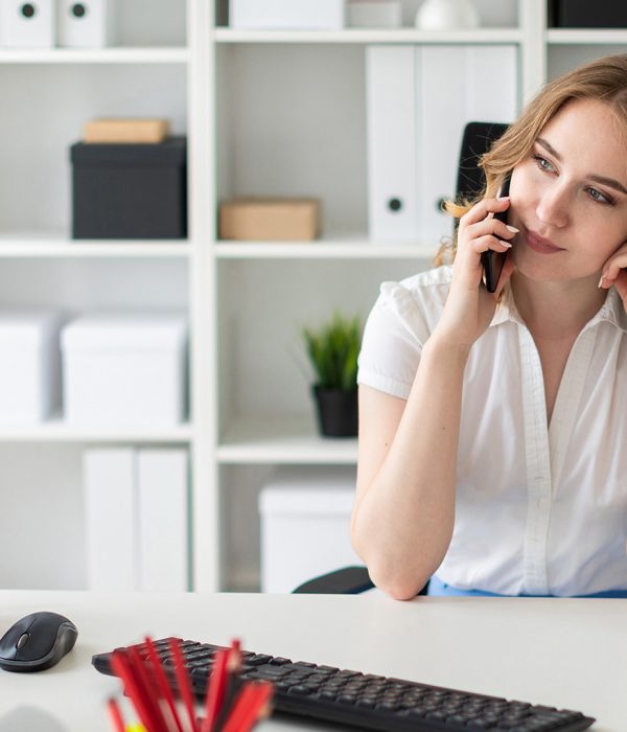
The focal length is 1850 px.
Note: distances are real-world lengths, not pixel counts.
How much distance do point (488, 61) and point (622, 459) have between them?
70.4 inches

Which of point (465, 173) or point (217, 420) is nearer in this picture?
point (465, 173)

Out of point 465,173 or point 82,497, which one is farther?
point 82,497

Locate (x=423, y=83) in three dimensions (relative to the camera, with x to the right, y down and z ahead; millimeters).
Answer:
(239, -613, 4015)

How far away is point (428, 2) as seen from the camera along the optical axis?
4.07 metres

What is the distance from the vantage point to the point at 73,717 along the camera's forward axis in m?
1.39

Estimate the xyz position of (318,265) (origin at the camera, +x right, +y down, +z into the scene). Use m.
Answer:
(0.01, -0.25, 4.63)

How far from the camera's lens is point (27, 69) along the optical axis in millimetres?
4531

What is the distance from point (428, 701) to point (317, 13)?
2.80m

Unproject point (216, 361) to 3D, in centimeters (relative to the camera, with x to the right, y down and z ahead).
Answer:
(-22, -1, 419)

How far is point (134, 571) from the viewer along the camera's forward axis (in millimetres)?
4362

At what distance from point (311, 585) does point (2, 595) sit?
640 millimetres

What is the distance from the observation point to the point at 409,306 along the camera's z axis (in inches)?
95.2

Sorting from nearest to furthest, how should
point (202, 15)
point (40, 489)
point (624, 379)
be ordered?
point (624, 379) < point (202, 15) < point (40, 489)

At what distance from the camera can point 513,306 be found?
242cm

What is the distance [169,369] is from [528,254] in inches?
79.0

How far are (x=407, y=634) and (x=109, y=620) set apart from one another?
0.28m

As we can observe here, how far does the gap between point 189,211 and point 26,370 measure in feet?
1.76

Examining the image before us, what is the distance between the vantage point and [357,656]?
1591 mm

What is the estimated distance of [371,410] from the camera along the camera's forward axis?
7.55ft

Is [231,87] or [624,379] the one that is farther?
[231,87]

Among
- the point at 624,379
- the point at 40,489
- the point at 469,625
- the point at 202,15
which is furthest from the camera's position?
the point at 40,489

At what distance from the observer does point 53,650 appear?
1546 millimetres
